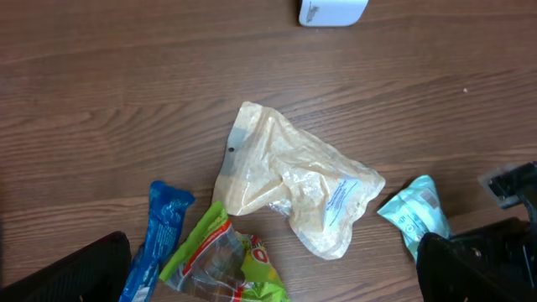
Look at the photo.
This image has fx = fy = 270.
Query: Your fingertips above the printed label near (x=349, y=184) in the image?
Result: No.
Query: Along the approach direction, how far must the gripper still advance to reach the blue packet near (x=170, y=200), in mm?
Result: About 207 millimeters, forward only.
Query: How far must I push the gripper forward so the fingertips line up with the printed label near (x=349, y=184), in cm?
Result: 22.5 centimeters forward.
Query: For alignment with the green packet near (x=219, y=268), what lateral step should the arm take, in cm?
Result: Maybe 5.8 centimeters to the left.
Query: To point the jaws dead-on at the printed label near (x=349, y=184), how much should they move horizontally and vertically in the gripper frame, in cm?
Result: Move 10.2 centimeters to the right and 11.8 centimeters down.
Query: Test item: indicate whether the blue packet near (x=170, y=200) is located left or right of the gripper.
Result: Left!
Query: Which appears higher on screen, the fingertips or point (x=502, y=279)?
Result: In the shot, the fingertips appear higher than point (x=502, y=279).
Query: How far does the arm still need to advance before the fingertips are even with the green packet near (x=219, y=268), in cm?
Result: About 15.0 centimeters, forward only.
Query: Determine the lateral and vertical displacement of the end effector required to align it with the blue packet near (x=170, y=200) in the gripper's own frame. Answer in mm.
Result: The alignment correction needed for the blue packet near (x=170, y=200) in the tool frame is 124 millimeters to the left and 132 millimeters down.
